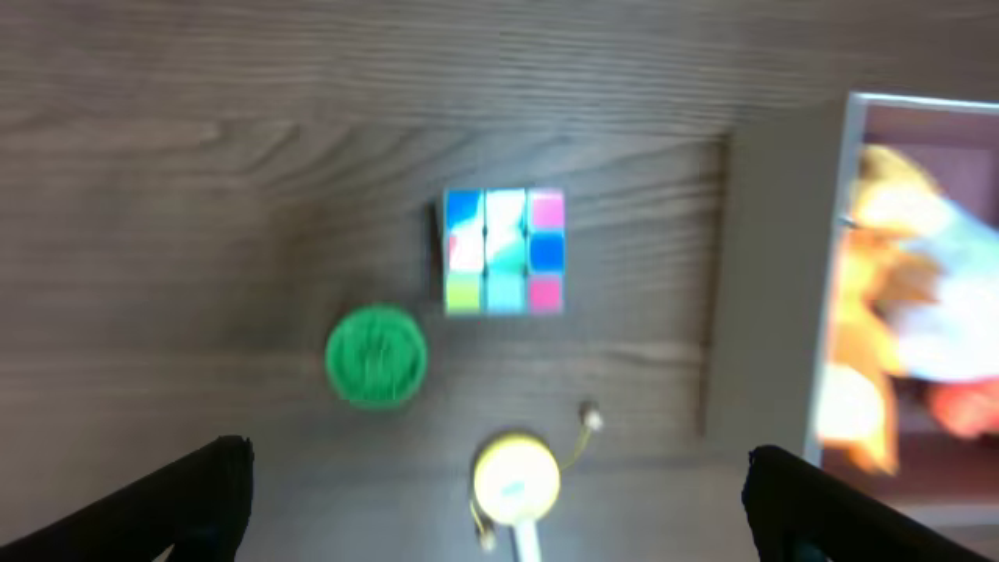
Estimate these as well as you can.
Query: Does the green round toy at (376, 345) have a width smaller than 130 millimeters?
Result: yes
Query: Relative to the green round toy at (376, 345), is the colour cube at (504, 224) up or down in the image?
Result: up
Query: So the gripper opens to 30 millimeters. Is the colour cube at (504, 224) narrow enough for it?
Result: no
